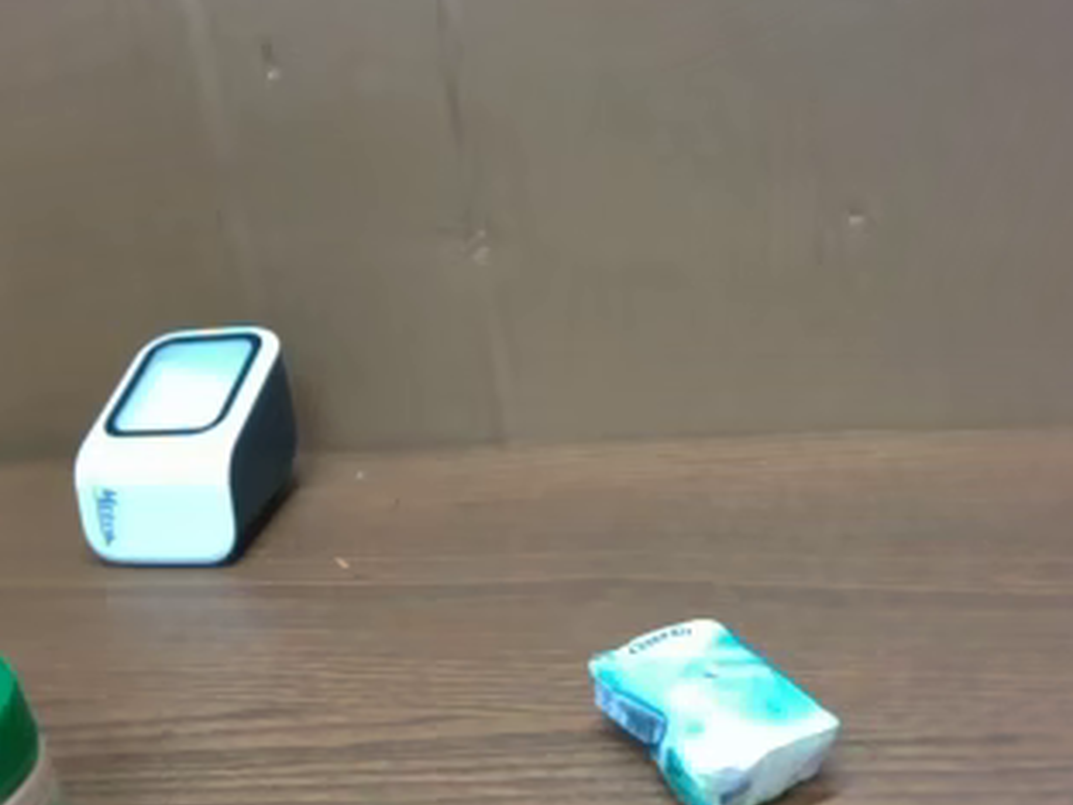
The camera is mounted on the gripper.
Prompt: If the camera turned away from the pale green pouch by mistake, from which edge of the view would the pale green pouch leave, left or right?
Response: right

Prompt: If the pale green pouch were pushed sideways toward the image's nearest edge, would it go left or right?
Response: right

